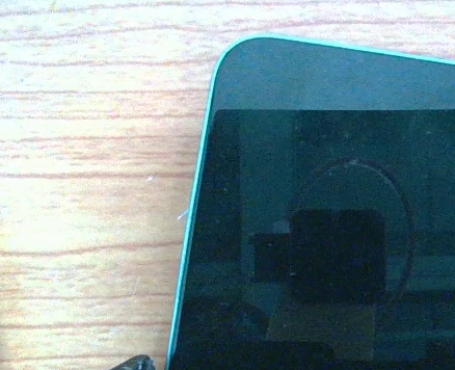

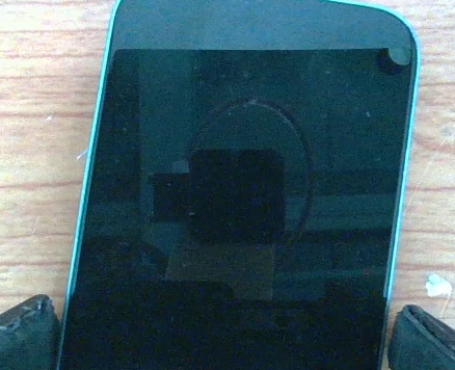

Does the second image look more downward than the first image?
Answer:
Yes
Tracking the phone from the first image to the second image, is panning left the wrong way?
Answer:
No
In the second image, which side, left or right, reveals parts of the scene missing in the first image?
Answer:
Right
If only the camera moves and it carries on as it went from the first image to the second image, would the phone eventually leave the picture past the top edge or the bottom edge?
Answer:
The top edge
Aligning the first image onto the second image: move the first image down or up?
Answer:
Up
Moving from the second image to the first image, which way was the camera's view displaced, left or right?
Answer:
Left
